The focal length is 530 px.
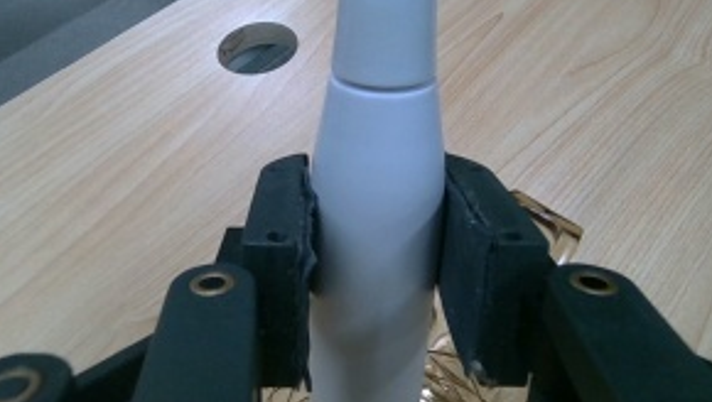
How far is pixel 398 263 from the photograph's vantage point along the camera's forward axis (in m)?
0.093

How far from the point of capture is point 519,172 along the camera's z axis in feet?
0.823

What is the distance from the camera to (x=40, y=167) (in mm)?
267

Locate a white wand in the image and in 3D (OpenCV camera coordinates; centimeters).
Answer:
[376, 180], at (0.3, -0.4, 8.8)

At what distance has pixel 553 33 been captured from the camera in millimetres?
308

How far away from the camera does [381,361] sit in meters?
0.101

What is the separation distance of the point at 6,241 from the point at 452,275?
236 millimetres

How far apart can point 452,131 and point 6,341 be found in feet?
0.725

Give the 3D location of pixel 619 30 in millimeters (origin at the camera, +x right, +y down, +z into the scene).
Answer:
(149, -97, 306)

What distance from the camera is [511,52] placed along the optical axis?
0.981 ft

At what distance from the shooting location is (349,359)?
101 millimetres

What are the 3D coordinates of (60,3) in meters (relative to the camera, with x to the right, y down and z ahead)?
(-0.826, -0.551, 1.396)

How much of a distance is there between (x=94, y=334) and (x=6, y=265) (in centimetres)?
6.2

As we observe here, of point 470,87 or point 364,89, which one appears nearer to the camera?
point 364,89

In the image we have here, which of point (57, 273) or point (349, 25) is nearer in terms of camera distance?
point (349, 25)

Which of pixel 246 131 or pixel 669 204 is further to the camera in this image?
pixel 246 131

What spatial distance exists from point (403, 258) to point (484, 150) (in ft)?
0.581

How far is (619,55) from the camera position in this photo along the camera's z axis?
294 millimetres
